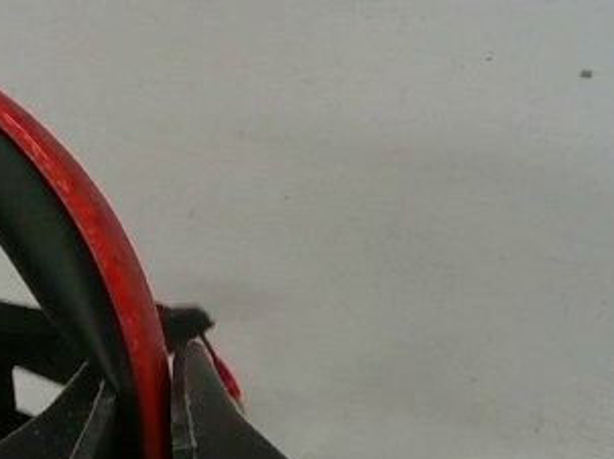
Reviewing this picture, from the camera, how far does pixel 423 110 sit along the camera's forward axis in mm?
503

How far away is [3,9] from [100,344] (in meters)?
0.686

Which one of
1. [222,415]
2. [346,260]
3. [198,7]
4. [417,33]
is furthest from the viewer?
[198,7]

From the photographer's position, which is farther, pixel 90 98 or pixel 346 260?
pixel 90 98

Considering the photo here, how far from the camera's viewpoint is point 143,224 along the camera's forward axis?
0.557m

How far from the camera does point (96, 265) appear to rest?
0.378 feet

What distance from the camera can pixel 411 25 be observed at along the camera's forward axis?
529 mm

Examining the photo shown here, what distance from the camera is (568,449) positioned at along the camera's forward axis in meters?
0.403

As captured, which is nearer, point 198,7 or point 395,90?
point 395,90

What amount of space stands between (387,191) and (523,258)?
90mm

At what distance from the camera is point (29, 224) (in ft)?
0.378

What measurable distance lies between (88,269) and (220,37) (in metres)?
0.500

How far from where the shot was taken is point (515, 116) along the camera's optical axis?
0.478m

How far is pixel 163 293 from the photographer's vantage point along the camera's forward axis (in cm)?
52.8

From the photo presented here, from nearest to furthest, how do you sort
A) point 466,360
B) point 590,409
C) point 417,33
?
point 590,409, point 466,360, point 417,33

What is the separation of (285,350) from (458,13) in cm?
23.5

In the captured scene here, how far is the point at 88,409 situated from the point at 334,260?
382 millimetres

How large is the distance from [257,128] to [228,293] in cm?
11.7

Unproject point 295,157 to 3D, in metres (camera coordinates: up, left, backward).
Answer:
(0.047, 0.009, -0.527)

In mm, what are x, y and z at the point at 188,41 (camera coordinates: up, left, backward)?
(142, 91, -604)

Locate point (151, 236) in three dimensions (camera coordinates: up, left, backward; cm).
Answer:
(-0.5, 10.9, -55.0)

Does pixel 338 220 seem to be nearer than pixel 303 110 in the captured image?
Yes

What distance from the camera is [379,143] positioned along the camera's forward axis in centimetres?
50.7
